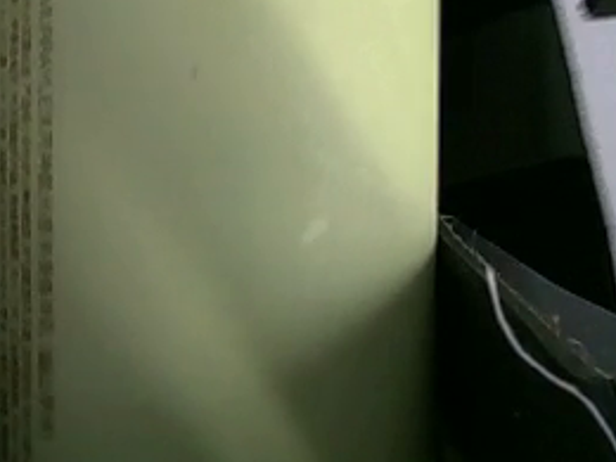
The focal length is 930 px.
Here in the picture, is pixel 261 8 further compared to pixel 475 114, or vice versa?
pixel 475 114

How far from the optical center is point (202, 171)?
98 mm

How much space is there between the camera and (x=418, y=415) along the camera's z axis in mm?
120

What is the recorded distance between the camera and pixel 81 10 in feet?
0.32

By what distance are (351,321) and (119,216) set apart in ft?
0.09

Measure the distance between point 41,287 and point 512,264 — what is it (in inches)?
2.42

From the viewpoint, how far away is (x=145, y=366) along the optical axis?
0.10 metres

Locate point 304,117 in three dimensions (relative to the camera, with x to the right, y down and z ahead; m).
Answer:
(-0.001, -0.012, 0.100)

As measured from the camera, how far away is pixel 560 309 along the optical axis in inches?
4.24

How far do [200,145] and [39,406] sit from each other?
35mm

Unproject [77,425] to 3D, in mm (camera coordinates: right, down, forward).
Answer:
(-25, 21, 102)

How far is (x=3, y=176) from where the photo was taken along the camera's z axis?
104mm

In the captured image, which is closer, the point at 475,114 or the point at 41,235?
the point at 41,235

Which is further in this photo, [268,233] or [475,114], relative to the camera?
[475,114]

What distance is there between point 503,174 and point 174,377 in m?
0.14

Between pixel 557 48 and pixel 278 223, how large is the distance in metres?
0.14

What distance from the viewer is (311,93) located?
100 mm

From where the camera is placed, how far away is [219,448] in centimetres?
10.2

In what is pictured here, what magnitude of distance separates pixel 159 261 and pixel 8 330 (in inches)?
0.85

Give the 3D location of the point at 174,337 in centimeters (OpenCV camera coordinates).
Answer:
(-1.4, 1.1, 10.0)

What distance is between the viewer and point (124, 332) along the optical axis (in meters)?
0.10
